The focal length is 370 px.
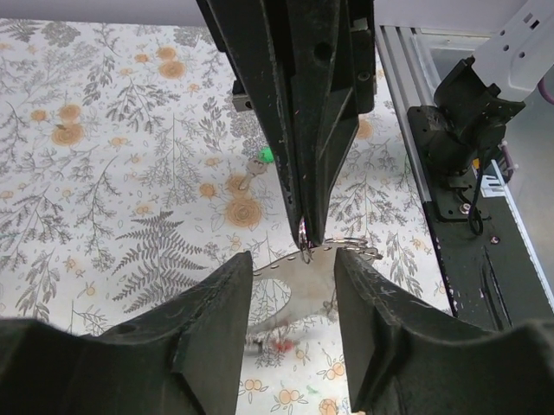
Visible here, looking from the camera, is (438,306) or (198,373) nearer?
(198,373)

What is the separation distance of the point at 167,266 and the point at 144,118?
0.758ft

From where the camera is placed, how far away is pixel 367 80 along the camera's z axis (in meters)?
0.183

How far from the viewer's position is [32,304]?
15.57 inches

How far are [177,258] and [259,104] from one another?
31.3 centimetres

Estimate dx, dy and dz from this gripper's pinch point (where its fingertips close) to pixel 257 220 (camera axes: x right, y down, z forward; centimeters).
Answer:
(-3.0, -0.4, 31.1)

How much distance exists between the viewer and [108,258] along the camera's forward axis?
42.6 centimetres

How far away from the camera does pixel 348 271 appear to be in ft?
0.376

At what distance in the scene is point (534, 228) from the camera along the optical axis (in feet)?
1.549

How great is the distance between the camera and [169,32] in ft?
2.082

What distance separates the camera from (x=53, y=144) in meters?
0.502

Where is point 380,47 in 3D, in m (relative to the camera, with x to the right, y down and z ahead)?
(0.185, -0.286, 0.653)

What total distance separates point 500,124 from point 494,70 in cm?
6.2

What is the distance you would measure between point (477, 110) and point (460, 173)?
4.83 inches

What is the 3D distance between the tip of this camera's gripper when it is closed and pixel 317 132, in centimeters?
5.2

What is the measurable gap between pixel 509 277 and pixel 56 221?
1.783ft

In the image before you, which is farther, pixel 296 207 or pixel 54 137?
pixel 54 137

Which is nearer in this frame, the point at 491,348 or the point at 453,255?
the point at 491,348

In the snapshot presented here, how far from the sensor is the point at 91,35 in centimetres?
62.0

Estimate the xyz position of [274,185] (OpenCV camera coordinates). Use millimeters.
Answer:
(-2, -29, 489)

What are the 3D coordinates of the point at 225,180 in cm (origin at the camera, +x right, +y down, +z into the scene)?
(-6.6, -3.5, 48.8)

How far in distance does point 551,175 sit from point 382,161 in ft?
0.838

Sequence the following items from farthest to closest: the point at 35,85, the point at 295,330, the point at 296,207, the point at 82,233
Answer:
the point at 35,85, the point at 82,233, the point at 295,330, the point at 296,207

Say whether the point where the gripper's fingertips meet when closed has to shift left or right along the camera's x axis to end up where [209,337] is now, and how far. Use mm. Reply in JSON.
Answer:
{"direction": "left", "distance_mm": 20}

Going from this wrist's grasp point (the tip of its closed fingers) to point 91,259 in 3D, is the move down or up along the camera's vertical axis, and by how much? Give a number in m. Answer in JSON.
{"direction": "down", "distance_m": 0.038}

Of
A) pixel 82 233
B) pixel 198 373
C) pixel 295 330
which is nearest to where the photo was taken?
pixel 198 373

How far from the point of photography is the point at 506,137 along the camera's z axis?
556 mm
